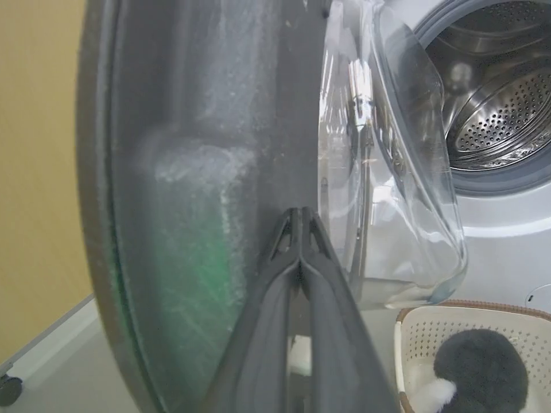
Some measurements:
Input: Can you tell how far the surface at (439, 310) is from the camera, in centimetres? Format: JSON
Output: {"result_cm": 48.2}
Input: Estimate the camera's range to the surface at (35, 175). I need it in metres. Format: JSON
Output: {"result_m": 0.656}
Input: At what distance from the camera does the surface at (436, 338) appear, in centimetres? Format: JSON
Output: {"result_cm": 50.5}
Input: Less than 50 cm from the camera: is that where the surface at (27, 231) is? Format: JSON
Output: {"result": false}
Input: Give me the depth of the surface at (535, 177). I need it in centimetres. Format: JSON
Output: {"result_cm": 42.0}
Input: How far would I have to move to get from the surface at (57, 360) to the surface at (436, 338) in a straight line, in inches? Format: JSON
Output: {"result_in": 34.5}
